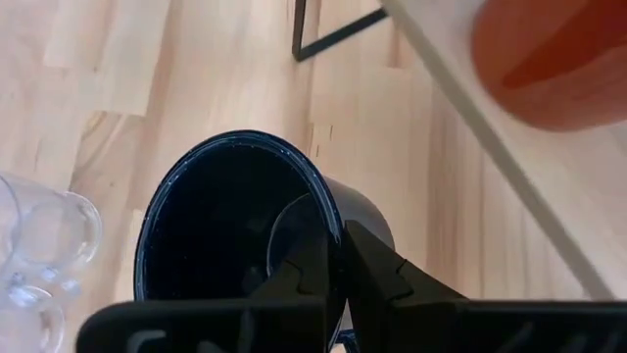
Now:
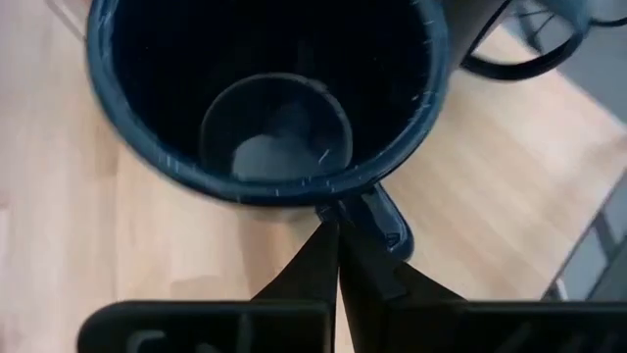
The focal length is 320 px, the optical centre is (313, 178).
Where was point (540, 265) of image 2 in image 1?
out of view
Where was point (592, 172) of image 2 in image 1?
out of view
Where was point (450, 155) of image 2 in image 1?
out of view
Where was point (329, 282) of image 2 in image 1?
on the gripper
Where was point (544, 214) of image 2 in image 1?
out of view
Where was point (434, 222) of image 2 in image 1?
out of view
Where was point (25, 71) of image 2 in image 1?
[217, 55]
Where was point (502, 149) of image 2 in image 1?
out of view
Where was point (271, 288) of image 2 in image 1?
on the gripper
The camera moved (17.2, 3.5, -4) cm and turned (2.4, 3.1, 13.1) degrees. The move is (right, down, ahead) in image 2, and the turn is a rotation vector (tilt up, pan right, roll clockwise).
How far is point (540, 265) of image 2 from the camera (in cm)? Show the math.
In image 1: out of view, so can't triangulate
Depth by eye ≈ 17.8 cm
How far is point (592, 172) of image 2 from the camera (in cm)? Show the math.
In image 1: out of view, so can't triangulate
Depth by eye ≈ 19.7 cm
